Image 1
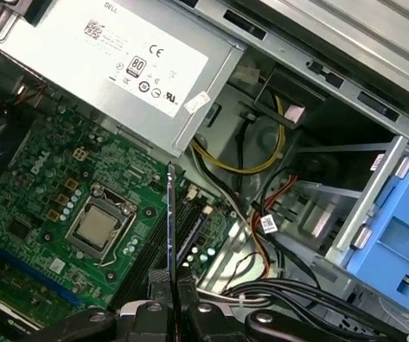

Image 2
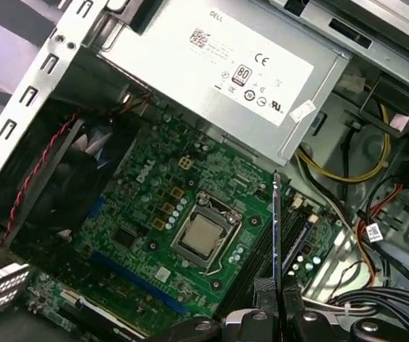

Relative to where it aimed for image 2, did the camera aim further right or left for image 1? right
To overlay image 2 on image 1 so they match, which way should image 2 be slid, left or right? left
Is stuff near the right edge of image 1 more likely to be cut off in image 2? yes
